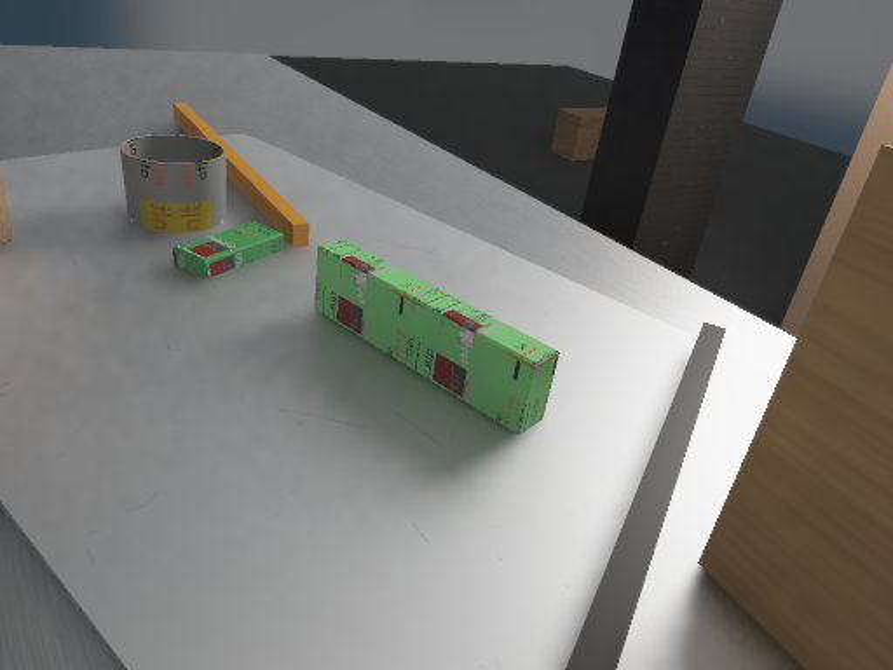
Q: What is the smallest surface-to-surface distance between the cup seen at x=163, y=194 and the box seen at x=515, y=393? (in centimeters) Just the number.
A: 9.8
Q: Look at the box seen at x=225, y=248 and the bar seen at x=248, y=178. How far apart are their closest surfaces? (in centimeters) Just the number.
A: 0.6
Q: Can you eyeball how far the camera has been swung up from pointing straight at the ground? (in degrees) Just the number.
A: 61
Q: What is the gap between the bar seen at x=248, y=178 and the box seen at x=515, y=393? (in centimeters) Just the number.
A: 6.2
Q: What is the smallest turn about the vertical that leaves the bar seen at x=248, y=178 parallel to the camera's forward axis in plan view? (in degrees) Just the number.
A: 36
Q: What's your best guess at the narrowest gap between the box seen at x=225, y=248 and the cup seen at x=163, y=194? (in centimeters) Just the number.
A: 2.2
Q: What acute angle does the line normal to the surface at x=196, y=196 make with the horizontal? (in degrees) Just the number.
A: 1
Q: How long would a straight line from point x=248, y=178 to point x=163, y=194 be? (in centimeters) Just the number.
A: 6.9
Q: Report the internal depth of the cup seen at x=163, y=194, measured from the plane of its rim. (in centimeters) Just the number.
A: 3.2
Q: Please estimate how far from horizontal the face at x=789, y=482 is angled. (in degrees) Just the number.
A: 90
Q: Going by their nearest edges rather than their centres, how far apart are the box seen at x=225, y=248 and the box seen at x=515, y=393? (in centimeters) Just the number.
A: 5.3
